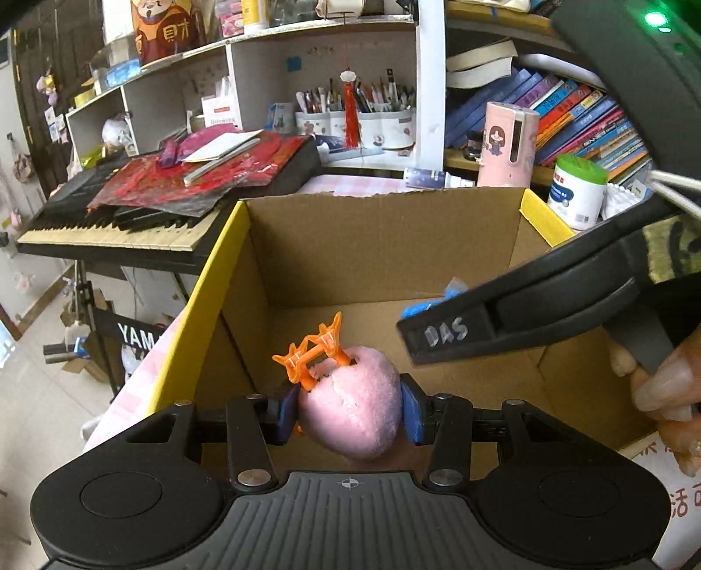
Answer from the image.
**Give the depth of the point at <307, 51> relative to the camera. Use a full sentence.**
From the viewpoint of this photo, the point at <307, 51> is 66.5 cm away.

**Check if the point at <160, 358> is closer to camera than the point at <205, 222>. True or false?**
True

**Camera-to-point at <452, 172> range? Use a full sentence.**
The point at <452, 172> lies at roughly 53.2 cm from the camera.

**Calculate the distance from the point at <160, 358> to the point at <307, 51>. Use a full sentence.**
The straight-line distance between the point at <160, 358> and the point at <307, 51> is 81.7 cm.

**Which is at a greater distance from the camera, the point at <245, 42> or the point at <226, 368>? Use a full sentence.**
When the point at <245, 42> and the point at <226, 368> are compared by camera distance, the farther is the point at <245, 42>.

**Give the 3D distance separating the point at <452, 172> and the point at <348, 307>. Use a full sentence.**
Measured in 3D, the distance from the point at <452, 172> to the point at <348, 307> is 37.3 cm.

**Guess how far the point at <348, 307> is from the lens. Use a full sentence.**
The distance from the camera to the point at <348, 307> is 31.0 cm.

